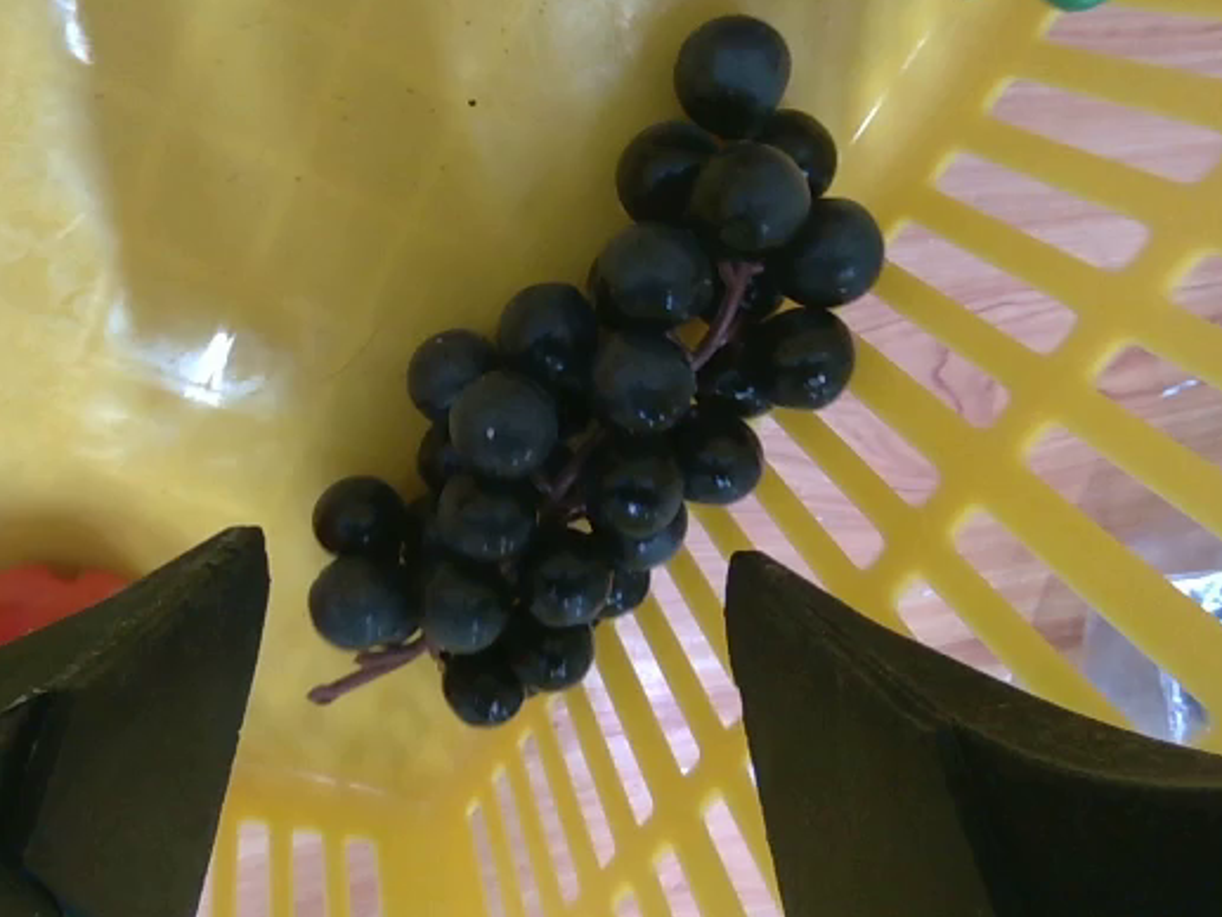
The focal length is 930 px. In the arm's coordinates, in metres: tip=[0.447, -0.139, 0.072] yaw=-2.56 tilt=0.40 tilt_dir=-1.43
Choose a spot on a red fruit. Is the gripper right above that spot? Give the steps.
Red fruit: at (13, 603)
Spot straight below the gripper: (478, 499)
Error right in the picture: about -0.087 m
Error up in the picture: about -0.024 m
Picture right, in the arm's axes = (cos(yaw), sin(yaw)) = (cos(-2.56), sin(-2.56)) = (-0.836, -0.549)
Picture up, in the arm's axes = (-sin(yaw), cos(yaw)) = (0.549, -0.836)
Move = error right * picture right + error up * picture up = -0.087 * (-0.836, -0.549) + (-0.024) * (0.549, -0.836) = (0.060, 0.068) m
New position = tip + move = (0.447, -0.139) + (0.060, 0.068) = (0.507, -0.071) m
Length of the move = sqrt(0.060^2 + 0.068^2) = 0.091 m
Lined up (within 0.02 m)? 0.091 >= 0.02, so no
